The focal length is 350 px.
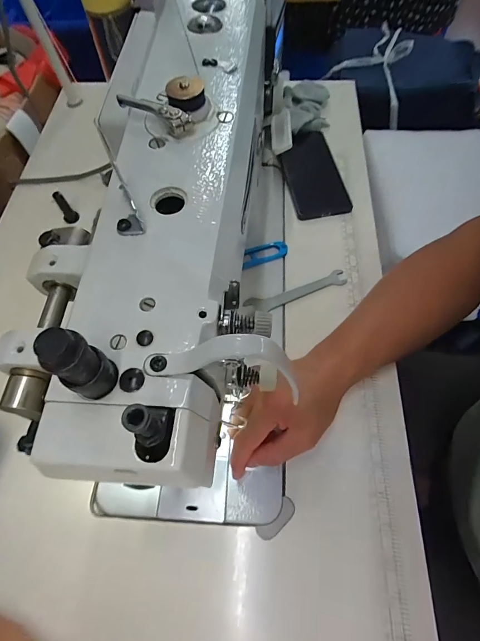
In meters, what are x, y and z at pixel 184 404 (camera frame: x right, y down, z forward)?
(-0.024, 0.036, 0.151)

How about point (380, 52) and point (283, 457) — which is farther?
point (380, 52)

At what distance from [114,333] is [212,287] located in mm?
53

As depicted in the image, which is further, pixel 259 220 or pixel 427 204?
pixel 427 204

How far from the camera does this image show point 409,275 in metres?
0.38

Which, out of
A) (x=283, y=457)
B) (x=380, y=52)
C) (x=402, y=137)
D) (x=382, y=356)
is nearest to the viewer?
(x=283, y=457)

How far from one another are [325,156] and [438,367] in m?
0.38

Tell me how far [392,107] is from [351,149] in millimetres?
299

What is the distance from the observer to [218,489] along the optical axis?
329mm

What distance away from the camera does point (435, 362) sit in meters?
0.57

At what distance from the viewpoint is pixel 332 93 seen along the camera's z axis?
23.22 inches

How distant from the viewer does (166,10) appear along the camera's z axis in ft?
0.93

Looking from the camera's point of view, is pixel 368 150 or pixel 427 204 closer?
pixel 368 150

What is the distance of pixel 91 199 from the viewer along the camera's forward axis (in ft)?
1.72

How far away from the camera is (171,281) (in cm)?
17.8

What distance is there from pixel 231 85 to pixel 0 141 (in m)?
0.74

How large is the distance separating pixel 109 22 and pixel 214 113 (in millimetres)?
337

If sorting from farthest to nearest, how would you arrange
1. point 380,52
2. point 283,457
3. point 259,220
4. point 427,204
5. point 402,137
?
point 427,204
point 380,52
point 402,137
point 259,220
point 283,457

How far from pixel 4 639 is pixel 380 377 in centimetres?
39.2

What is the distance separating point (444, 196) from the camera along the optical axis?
90.4 centimetres

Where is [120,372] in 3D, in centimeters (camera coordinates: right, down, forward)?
(-5.4, 2.3, 15.7)

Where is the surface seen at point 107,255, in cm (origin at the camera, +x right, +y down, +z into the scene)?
(-7.3, -3.6, 19.1)

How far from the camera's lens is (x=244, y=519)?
12.52 inches
